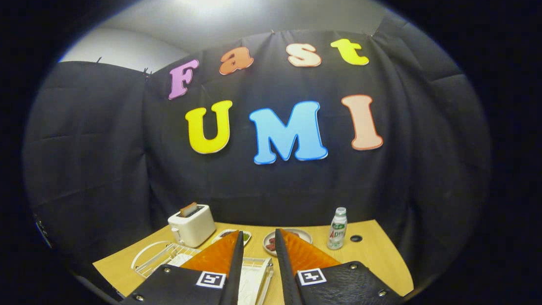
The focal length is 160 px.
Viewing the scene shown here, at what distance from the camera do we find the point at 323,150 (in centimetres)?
72.5

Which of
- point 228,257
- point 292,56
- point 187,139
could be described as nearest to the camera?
point 228,257

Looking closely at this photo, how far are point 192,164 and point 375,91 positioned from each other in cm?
112.8

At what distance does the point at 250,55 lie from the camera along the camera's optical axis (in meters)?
0.803

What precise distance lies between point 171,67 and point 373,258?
5.894ft

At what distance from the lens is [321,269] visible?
61 mm

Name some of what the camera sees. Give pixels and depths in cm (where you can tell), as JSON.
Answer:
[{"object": "small bottle", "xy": [337, 229], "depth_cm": 45.9}, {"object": "white wire dish rack", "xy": [156, 257]}, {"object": "white toaster", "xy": [191, 224], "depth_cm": 54.9}, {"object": "wooden table", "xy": [372, 259], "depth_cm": 34.5}]

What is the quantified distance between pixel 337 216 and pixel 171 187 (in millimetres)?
1005

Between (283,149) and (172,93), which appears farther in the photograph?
(172,93)

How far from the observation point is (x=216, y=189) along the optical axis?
839 millimetres

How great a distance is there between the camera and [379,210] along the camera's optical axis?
651 mm

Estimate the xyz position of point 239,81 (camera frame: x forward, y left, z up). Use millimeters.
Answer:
(816, 167, 465)

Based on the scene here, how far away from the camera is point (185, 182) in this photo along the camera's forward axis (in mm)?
887

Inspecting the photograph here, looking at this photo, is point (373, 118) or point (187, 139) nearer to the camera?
point (373, 118)

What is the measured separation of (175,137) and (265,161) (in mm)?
616

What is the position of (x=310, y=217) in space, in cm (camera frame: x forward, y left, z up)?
(72.9, -20.3, -36.9)

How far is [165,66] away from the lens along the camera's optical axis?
97.0cm

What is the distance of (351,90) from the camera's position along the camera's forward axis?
0.689 m
